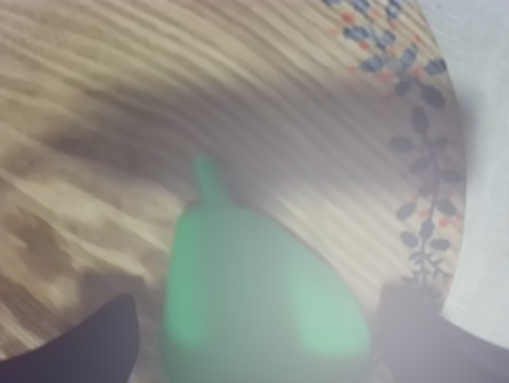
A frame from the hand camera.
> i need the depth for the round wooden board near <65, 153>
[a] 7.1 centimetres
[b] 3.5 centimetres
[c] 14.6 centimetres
[c]
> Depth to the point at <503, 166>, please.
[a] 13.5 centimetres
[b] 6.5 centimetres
[a]
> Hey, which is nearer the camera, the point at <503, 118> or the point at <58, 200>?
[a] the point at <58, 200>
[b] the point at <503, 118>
[b]
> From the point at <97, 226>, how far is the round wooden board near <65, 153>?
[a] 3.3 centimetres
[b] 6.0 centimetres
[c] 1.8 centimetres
[a]
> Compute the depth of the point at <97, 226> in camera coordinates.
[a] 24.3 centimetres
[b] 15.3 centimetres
[b]
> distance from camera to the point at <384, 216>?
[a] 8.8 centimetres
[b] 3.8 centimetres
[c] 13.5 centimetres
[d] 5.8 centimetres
[c]
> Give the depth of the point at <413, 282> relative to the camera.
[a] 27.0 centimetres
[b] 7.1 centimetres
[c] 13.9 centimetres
[c]
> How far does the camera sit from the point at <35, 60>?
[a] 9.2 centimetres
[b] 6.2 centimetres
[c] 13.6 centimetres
[c]
